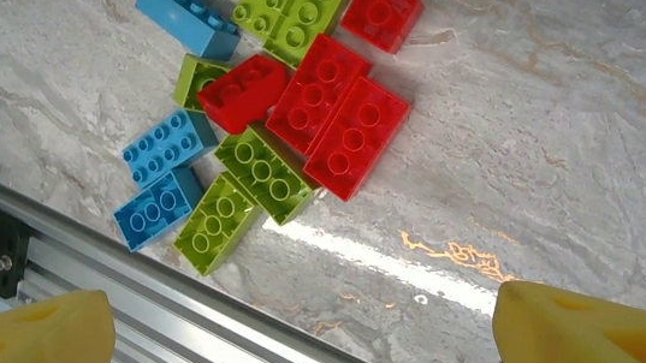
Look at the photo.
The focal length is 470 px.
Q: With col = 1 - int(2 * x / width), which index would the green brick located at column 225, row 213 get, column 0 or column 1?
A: column 1
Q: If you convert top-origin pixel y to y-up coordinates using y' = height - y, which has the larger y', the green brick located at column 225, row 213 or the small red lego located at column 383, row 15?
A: the small red lego
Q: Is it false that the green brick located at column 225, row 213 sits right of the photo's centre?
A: yes
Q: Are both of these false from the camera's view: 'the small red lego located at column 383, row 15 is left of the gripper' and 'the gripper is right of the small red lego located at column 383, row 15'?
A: yes
